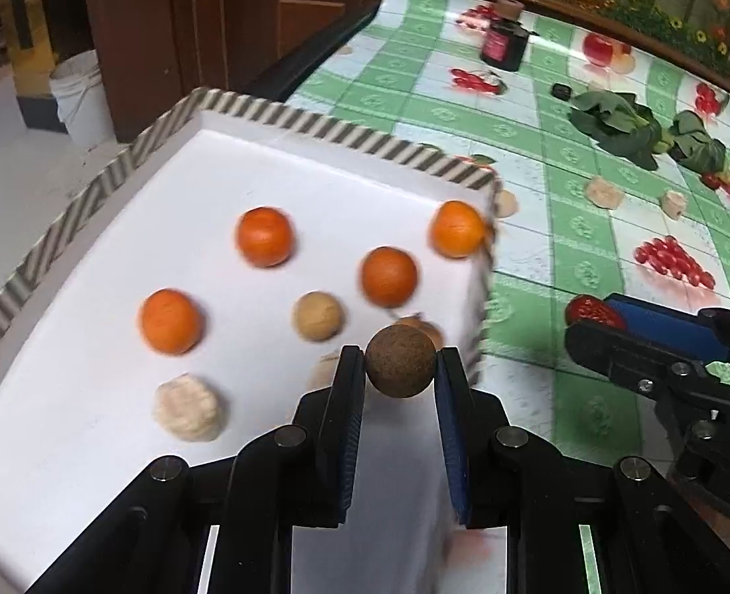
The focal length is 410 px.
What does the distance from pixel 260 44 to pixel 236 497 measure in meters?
1.488

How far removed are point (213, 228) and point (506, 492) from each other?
0.690 ft

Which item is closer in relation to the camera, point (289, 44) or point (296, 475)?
point (296, 475)

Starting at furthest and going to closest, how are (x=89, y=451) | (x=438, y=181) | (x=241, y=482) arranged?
(x=438, y=181), (x=89, y=451), (x=241, y=482)

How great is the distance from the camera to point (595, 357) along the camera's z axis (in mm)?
128

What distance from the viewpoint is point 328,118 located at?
0.809 feet

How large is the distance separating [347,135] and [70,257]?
188mm

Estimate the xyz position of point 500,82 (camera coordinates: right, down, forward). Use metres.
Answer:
(0.155, -0.248, 0.410)

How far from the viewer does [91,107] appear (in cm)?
129.9

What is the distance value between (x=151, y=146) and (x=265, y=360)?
0.158 metres

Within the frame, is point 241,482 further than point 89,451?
No

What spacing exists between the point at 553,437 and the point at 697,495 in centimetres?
12.3

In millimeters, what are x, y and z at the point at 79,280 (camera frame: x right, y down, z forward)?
(-162, -6, 191)

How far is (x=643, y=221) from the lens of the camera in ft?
0.952

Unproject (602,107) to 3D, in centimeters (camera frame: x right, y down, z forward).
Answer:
(25.6, -20.3, 35.4)

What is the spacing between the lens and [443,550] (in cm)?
13.2

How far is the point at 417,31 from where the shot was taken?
48.5 centimetres

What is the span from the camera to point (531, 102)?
388 mm

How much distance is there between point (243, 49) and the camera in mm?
1215

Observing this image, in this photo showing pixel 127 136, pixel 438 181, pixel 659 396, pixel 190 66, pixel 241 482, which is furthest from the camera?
pixel 127 136

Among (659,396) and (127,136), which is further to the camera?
(127,136)

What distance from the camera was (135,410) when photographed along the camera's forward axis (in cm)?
16.3

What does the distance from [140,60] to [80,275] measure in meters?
1.403
